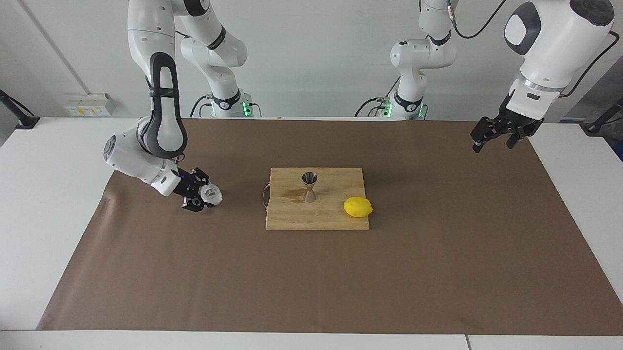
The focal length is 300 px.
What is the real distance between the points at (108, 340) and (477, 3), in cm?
199.3
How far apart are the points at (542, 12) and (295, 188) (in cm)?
76.1
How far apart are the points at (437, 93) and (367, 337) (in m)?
1.639
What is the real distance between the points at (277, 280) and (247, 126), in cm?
64.3
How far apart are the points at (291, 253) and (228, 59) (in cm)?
73.9
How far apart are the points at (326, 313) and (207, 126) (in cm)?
84.7
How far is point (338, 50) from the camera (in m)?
1.684
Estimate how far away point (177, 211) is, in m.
0.990
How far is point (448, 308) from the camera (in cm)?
82.1
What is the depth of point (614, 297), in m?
0.846
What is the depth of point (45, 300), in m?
0.821
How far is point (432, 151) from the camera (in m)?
1.146
